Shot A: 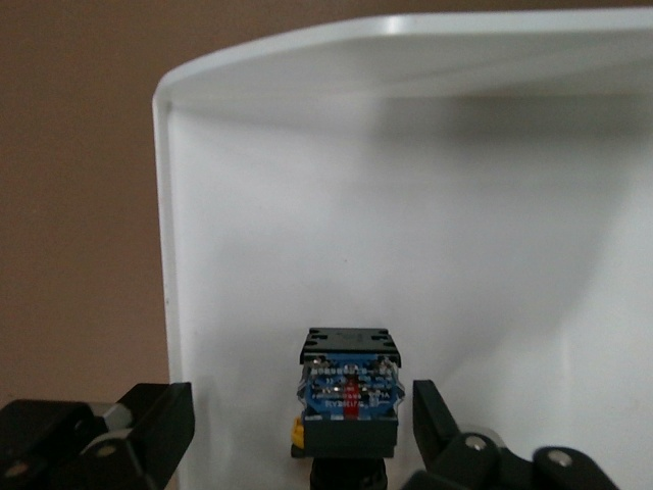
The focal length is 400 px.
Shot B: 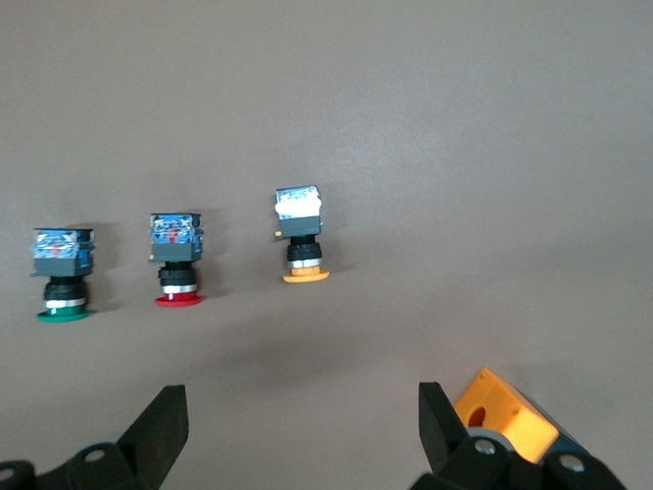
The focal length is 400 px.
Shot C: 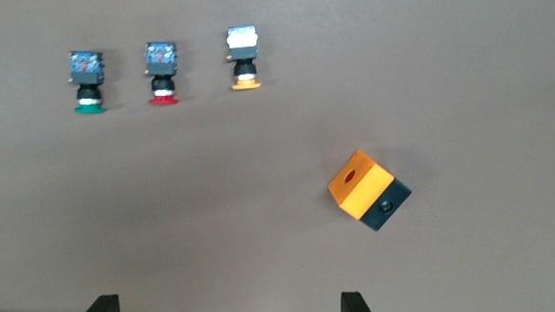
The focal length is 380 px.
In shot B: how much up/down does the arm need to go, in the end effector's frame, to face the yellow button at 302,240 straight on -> You need 0.046 m up.
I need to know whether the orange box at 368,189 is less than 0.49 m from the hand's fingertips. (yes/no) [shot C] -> yes
